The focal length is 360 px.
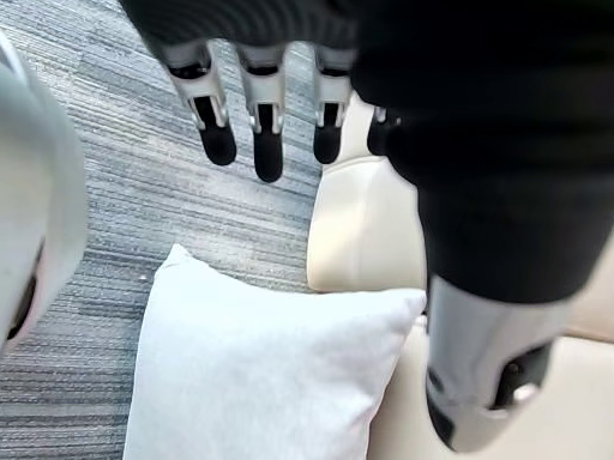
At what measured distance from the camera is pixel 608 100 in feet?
0.156

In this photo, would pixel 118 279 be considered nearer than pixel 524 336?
No

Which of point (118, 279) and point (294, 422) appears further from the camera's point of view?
point (118, 279)

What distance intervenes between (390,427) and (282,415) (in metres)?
0.124

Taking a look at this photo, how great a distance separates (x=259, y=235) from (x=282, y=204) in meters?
0.076

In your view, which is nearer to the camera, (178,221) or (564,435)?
(564,435)

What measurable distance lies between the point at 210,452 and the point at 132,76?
52.8cm

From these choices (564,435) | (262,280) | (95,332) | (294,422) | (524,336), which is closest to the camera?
(524,336)

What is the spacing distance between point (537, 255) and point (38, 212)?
0.194 metres

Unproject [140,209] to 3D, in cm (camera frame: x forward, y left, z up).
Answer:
(55.8, 25.4, 3.2)

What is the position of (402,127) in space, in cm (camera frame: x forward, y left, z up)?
(6.4, -1.7, 1.8)

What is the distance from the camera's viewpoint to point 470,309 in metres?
0.070

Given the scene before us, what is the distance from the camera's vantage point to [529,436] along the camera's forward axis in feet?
1.225

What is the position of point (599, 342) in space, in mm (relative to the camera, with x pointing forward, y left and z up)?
(472, -378, -145)

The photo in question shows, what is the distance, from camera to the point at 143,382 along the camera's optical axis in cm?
45.3

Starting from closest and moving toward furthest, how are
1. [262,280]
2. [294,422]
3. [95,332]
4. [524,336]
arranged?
[524,336] → [294,422] → [95,332] → [262,280]

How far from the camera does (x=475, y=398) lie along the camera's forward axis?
8.1cm

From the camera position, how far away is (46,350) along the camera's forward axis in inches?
18.95

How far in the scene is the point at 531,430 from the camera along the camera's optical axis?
37.6 centimetres

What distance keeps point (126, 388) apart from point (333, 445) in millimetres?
362

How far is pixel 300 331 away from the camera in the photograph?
331 mm

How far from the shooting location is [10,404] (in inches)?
17.99

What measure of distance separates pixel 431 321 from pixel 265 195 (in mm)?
603
